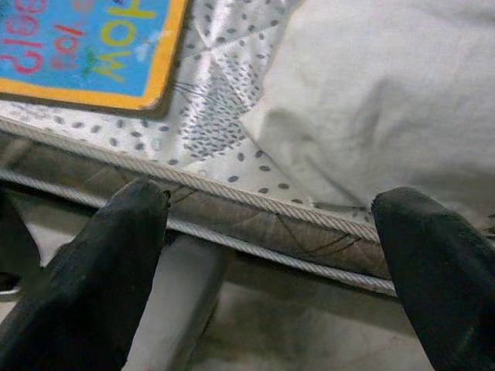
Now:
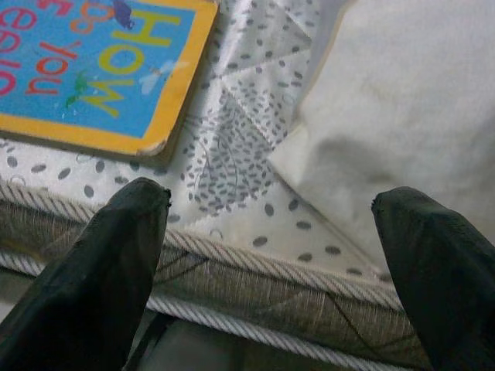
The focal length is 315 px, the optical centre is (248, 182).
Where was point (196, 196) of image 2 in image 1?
[189, 146]
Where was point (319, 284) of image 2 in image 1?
[270, 208]
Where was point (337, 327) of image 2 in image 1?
[283, 237]
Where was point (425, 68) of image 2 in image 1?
[332, 65]
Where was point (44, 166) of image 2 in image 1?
[81, 123]
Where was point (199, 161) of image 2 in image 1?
[192, 121]
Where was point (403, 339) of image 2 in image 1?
[327, 246]
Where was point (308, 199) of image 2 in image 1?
[265, 150]
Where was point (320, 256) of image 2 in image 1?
[274, 190]
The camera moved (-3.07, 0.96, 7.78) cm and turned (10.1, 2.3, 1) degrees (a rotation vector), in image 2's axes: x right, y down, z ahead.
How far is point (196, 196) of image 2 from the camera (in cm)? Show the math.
Same point in image 1: (189, 146)
Lens distortion: small
With the camera's turn undone = (189, 146) rotated by (-10.1, -2.3, -1) degrees = (176, 203)
Disparity in x = 176 − 196 = -20 px
Pixels from centre = 176 − 248 = -72 px
Depth = (focal length × move right − pixels from centre × move ahead) / disparity = (315 × (-3.07) − (-72) × 7.78) / (-20) = (-967.05 − (-560.16)) / (-20) = -406.89 / (-20) = 20.3 cm
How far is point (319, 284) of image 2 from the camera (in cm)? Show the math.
Same point in image 1: (270, 208)
Lens distortion: small
With the camera's turn undone = (270, 208) rotated by (-10.1, -2.3, -1) degrees = (259, 265)
Disparity in x = 259 − 319 = -60 px
Pixels from centre = 259 − 248 = 11 px
Depth = (focal length × move right − pixels from centre × move ahead) / disparity = (315 × (-3.07) − 11 × 7.78) / (-60) = (-967.05 − 85.58) / (-60) = -1052.63 / (-60) = 17.5 cm
